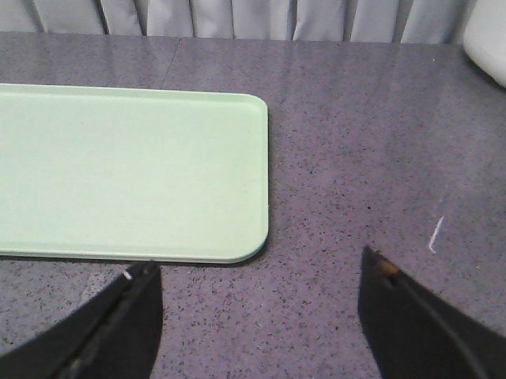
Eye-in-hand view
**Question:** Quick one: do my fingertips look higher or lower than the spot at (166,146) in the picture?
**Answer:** In the picture, the fingertips appear lower than the spot at (166,146).

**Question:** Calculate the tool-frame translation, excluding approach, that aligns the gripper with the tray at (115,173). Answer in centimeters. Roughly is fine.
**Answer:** The in-plane displacement from the gripper axis to the tray at (115,173) amounts to 14cm left and 6cm down.

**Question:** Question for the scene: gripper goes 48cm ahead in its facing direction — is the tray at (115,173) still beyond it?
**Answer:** no

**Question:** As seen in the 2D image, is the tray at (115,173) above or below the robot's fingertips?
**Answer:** The tray at (115,173) appears above the robot's fingertips in the 2D image.

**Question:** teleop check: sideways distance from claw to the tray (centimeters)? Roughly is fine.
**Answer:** Centering the tool tip on the tray calls for a sideways translation of 14cm left.

